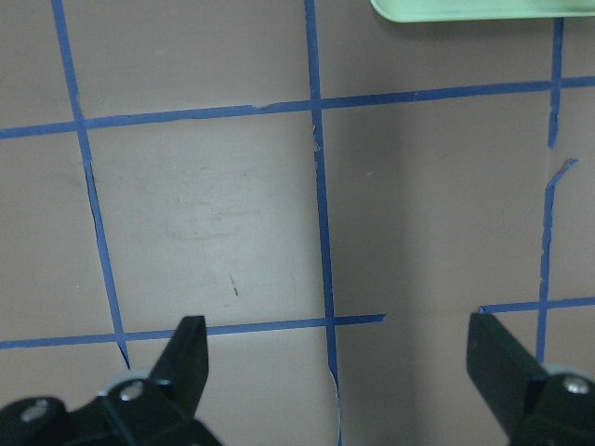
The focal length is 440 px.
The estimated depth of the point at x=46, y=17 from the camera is 16.3 inches.
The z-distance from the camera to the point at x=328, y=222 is 18.2 inches.
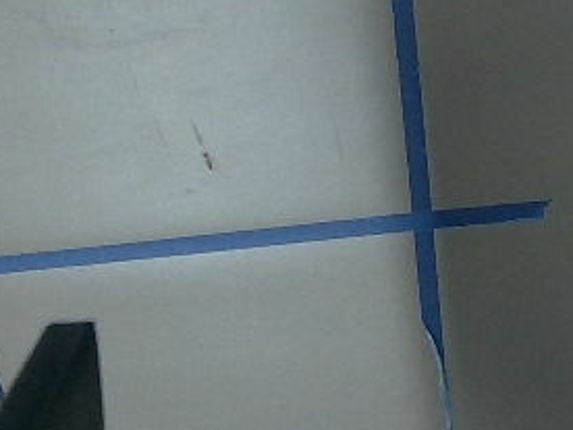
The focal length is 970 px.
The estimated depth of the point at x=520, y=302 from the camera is 19.8 inches.
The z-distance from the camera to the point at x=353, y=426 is 21.3 inches.
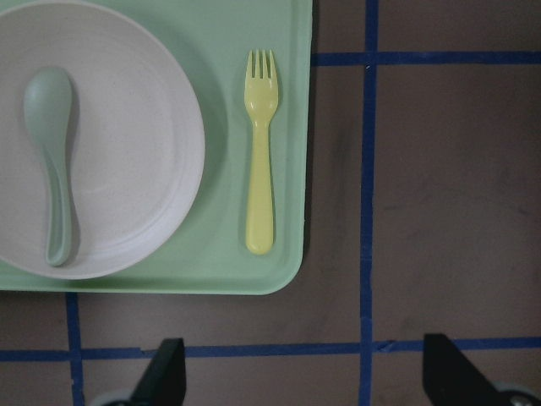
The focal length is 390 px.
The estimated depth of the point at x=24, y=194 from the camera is 12.3 inches.
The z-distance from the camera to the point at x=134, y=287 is 12.5 inches.
